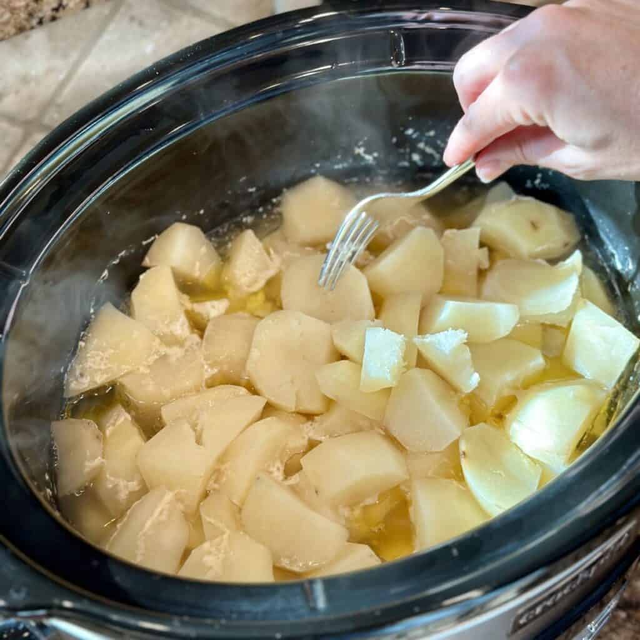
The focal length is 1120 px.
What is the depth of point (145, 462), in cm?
50.9
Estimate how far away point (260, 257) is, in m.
0.60
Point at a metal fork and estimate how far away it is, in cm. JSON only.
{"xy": [368, 225], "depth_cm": 58.5}
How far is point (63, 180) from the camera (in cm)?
53.1
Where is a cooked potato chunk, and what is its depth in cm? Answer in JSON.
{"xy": [290, 527], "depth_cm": 48.0}
